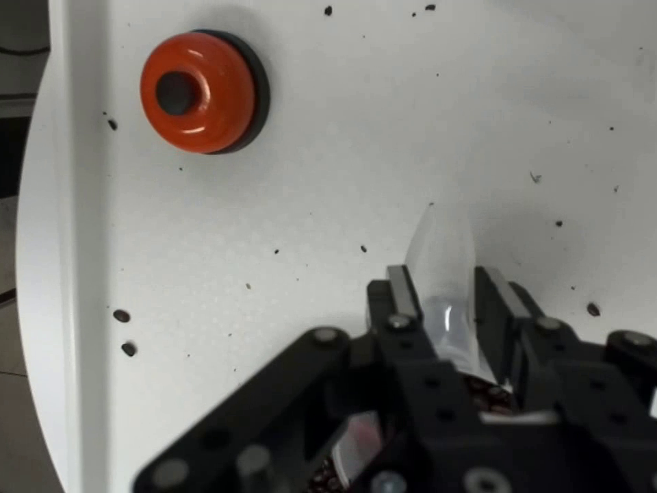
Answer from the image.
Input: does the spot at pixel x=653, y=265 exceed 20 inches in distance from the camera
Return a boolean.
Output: False
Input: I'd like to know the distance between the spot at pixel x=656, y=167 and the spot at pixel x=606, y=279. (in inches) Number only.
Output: 2.5
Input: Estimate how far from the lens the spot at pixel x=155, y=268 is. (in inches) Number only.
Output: 13.7
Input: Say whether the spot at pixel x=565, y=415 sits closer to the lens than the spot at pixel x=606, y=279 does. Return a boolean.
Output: True
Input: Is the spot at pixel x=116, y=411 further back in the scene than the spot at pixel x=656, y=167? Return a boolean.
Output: True
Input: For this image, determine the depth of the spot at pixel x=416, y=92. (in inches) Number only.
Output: 10.7
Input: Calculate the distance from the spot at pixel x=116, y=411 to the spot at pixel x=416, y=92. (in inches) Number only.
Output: 12.8
